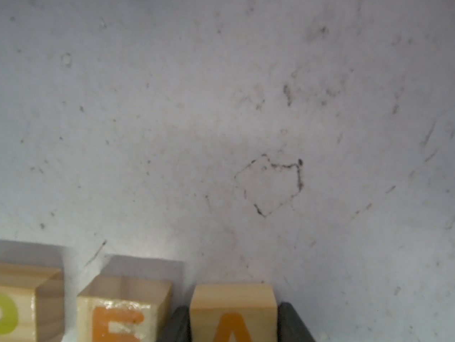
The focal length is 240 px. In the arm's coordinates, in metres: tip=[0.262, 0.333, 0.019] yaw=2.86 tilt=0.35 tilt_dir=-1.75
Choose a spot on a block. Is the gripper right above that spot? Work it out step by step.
Block: at (233, 333)
Spot straight below the gripper: (233, 317)
Gap right in the picture ≈ 0.000 m
Gap up in the picture ≈ 0.003 m
Picture right, in the arm's axes = (cos(yaw), sin(yaw)) = (cos(2.86), sin(2.86)) = (-0.961, 0.278)
Picture up, in the arm's axes = (-sin(yaw), cos(yaw)) = (-0.278, -0.961)
Move = gap right · picture right + gap up · picture up = 0.000 · (-0.961, 0.278) + 0.003 · (-0.278, -0.961) = (-0.001, -0.003) m
Goal = tip + move = (0.262, 0.333) + (-0.001, -0.003) = (0.261, 0.330) m
Distance to move = √((-0.001)² + (-0.003)²) = 0.003 m
Lined up (within 0.02 m)? 0.003 < 0.02, so yes
